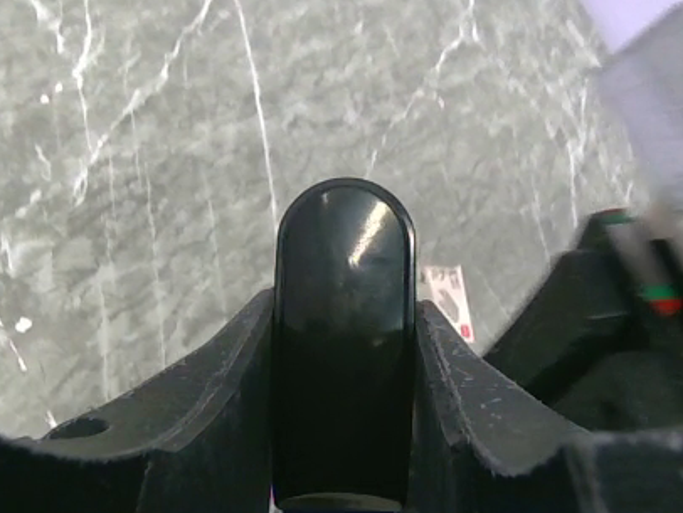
> Which one is closer up, pixel (270, 306) or pixel (179, 354)? Answer in a sentence.
Pixel (270, 306) is nearer the lens.
> how far past pixel (468, 491) is pixel (301, 503), depth-wise
[inches] Tell me briefly.
About 2.5in.
> When you look at this photo, can you tell me which of the two, pixel (285, 227) or pixel (244, 108), is positioned farther away from the camera that took it? Answer in a sentence.
Pixel (244, 108) is more distant.
> In this picture, how far from the camera is pixel (638, 502), in inches? Tell me briefly.
Approximately 1.3in.
> What is the Euclidean distance between pixel (468, 491) and pixel (285, 227), in inches? Answer in a sentence.
The distance is about 2.8in.
